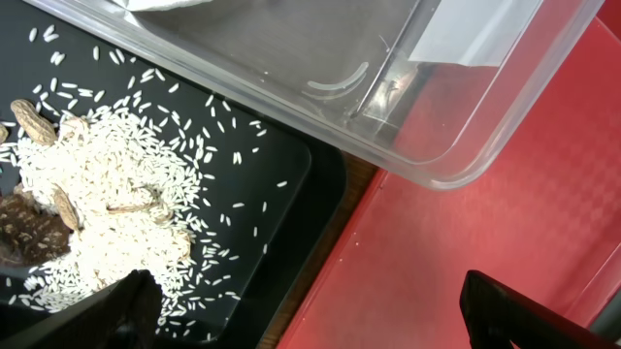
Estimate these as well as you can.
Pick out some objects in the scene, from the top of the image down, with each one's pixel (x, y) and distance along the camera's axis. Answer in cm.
1. white paper: [461, 32], 14.3 cm
2. clear plastic container: [452, 40], 14.7 cm
3. peanut: [39, 129], 15.8 cm
4. black tray: [301, 176], 20.5 cm
5. red plastic tray: [543, 221], 27.2 cm
6. brown lumpy object: [28, 237], 15.8 cm

